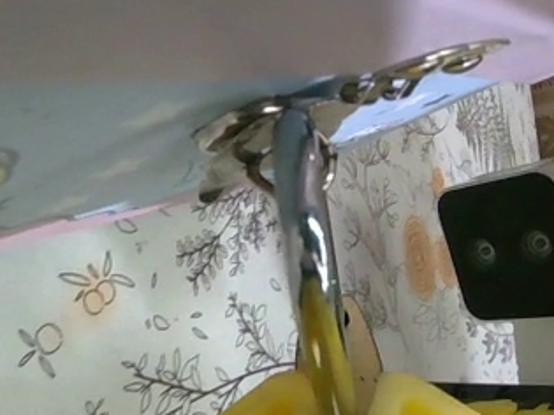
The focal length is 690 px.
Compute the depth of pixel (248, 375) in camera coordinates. Around 7.3 inches.
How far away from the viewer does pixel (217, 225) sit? Around 7.2 inches.
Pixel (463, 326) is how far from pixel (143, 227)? Around 9.3 inches.
